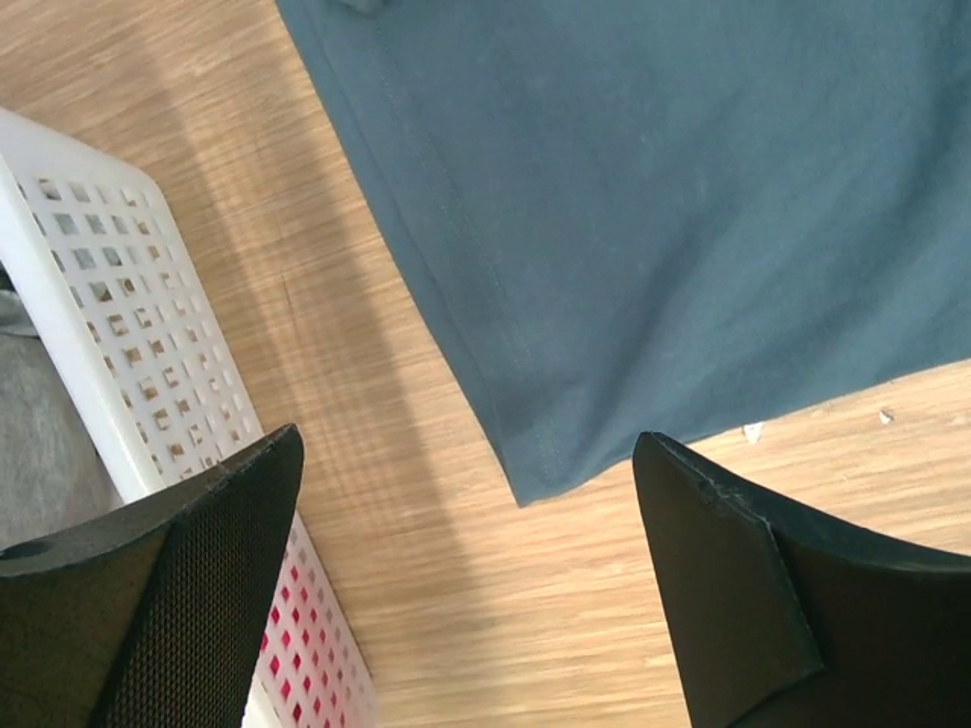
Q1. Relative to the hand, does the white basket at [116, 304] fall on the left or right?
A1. left

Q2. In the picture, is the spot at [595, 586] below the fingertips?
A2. yes

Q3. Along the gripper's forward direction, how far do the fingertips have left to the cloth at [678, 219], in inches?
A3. approximately 3.7 inches

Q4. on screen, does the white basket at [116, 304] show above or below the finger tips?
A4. above

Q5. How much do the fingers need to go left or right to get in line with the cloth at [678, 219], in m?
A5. right by 0.072 metres

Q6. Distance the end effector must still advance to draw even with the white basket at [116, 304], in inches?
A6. approximately 1.9 inches

